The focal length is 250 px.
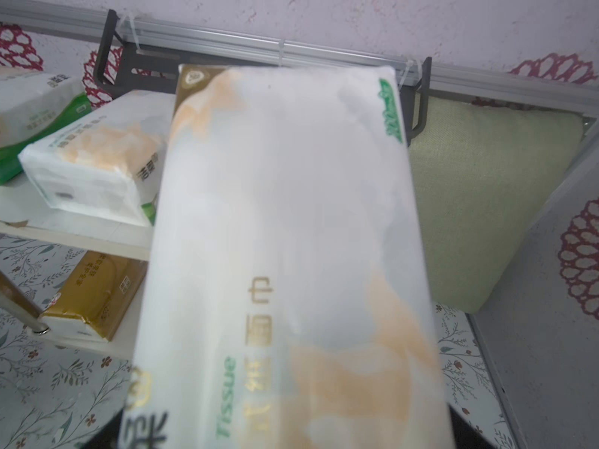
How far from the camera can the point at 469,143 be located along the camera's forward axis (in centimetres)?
40.2

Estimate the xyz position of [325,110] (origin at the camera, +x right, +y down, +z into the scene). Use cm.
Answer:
(1.0, -4.1, 9.6)

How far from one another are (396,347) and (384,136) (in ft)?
0.218

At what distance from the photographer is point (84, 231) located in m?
0.191

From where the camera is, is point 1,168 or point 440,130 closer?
point 1,168

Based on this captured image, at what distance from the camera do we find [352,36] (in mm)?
406

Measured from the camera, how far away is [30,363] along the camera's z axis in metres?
0.415

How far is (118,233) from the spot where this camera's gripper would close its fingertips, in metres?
0.176

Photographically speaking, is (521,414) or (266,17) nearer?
(266,17)

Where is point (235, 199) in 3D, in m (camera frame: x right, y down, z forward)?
(-0.021, -0.008, 0.081)

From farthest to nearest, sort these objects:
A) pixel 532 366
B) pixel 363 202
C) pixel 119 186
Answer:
pixel 532 366
pixel 119 186
pixel 363 202

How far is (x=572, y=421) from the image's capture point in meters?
0.435

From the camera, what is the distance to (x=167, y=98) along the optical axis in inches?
9.37

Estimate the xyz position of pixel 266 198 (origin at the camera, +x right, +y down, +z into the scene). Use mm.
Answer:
(-11, -8, 81)

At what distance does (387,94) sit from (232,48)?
1.270 feet

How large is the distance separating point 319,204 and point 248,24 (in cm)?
44.7

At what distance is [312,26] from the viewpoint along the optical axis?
39.9cm

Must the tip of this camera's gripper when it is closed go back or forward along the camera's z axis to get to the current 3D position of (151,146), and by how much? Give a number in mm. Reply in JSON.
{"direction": "forward", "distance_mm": 91}

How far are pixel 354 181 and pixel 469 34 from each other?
473mm

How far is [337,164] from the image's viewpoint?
8.8 centimetres

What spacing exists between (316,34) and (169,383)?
0.480 m

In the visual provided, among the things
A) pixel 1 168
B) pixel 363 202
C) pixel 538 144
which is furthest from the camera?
pixel 538 144

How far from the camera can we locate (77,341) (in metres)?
0.390

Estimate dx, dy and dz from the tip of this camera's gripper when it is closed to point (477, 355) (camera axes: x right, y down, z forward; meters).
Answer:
(0.368, 0.201, 0.445)

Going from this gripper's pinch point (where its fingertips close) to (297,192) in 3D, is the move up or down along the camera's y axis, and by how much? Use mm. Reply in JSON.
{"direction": "up", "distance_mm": 59}

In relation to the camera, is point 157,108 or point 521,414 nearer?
point 157,108

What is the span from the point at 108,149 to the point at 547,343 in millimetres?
712
